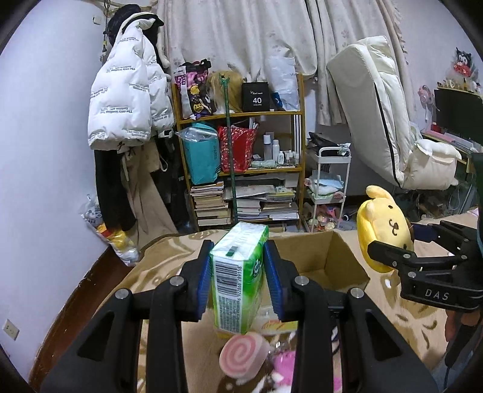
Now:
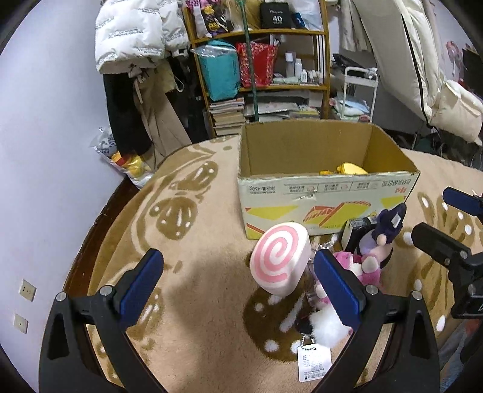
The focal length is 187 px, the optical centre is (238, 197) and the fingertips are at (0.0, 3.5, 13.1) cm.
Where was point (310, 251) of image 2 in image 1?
[266, 350]
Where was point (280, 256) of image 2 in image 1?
[242, 356]
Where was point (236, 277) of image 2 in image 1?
[211, 365]
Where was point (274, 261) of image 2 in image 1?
[237, 359]
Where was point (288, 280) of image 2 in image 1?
[247, 372]
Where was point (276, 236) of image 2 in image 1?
[239, 342]
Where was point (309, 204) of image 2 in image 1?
[264, 319]
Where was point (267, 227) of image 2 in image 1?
[234, 332]
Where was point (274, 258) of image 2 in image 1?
[237, 357]
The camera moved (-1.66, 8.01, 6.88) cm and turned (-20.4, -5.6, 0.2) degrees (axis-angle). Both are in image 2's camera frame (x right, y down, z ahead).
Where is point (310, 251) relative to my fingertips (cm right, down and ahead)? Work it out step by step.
Match in image 1: (266, 350)
Lens distortion: significant, but it mostly cancels in the depth
With the camera's turn undone = (266, 350) rotated by (20.4, 5.6, -0.2) degrees = (279, 262)
Disparity in x = 279 - 310 = -31 px
Pixels from centre = 279 - 238 = 41 px
Depth = (focal length * move right - pixels from centre * move ahead) / disparity = (187 * (-1.66) - 41 * 6.88) / (-31) = (-310.42 - 282.08) / (-31) = -592.5 / (-31) = 19.1 cm
Right of the camera ≈ 7.9 cm
Down from the camera ≈ 6.0 cm
From the fingertips = (right, down, depth) - fingertips = (7.9, 6.0, 19.1) - (0.0, 3.5, 13.1) = (7.9, 2.5, 6.0) cm
If I closed now, would that point be between the fingertips? no
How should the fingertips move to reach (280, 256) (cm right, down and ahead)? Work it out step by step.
Match in image 1: (242, 356)
Lens distortion: too large to triangulate
Depth ≈ 18.4 cm
Right of the camera ≈ 4.3 cm
Down from the camera ≈ 6.1 cm
From the fingertips = (right, down, depth) - fingertips = (4.3, 6.1, 18.4) - (0.0, 3.5, 13.1) = (4.3, 2.6, 5.3) cm
If I closed now, would that point be between the fingertips? no
